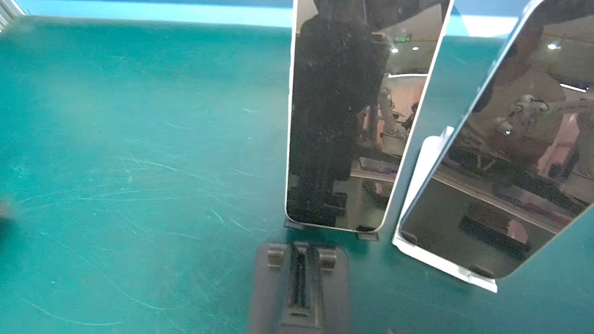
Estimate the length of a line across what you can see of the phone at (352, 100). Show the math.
Physical span ≈ 6.8 cm
Endpoints: (290, 97), (418, 104)
Span in pixels = sqrt((418 - 290)^2 + (104 - 97)^2) = 128 px
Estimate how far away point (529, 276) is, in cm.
20.1
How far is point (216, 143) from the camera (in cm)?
27.2
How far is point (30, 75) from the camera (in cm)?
33.6
